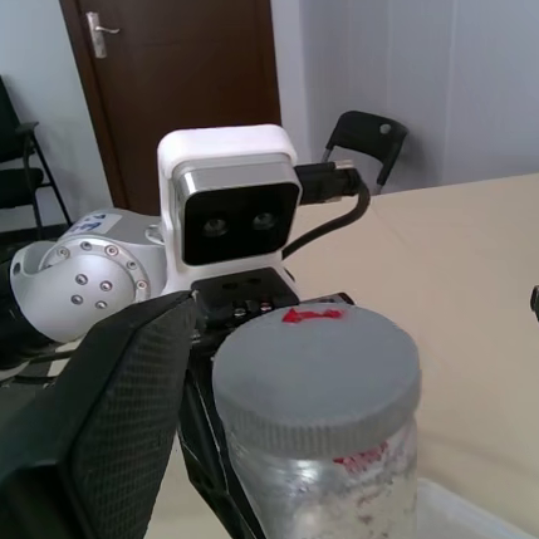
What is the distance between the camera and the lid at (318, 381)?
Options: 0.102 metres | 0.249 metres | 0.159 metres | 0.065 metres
0.102 metres

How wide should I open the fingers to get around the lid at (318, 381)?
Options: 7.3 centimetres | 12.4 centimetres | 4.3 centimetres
4.3 centimetres

